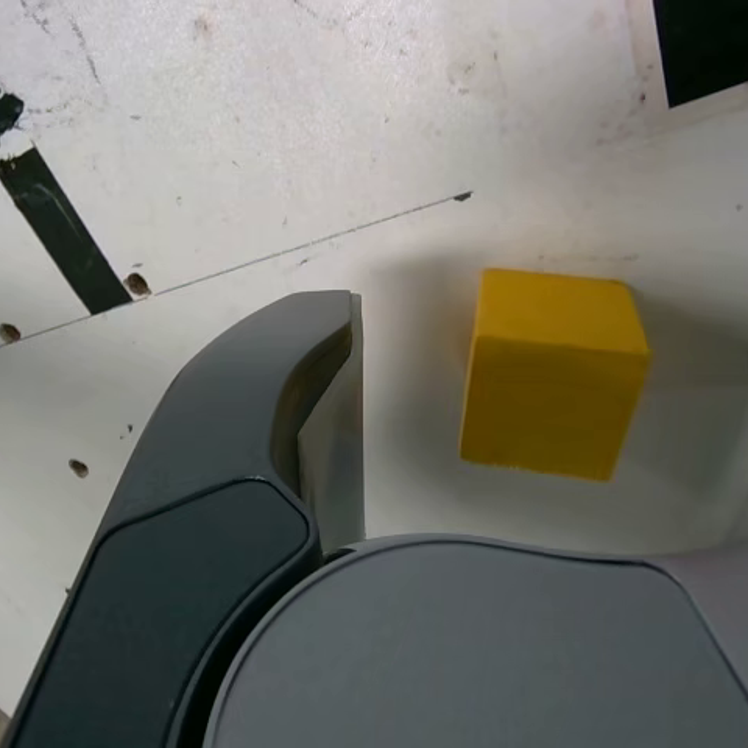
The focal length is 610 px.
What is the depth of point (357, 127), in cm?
16.4
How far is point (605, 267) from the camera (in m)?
0.168
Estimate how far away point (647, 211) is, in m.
0.158
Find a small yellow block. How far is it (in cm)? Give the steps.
Position in the image: (560, 351)
Edge pixels: (469, 361), (641, 385)
Size in pixels = sqrt((641 - 469)^2 + (385 - 361)^2) = 174 px
Physical size ≈ 3.8 cm
Distance from the camera = focal length * physical size / size in pixels = 610 * 3.8 / 174 = 13.3 cm
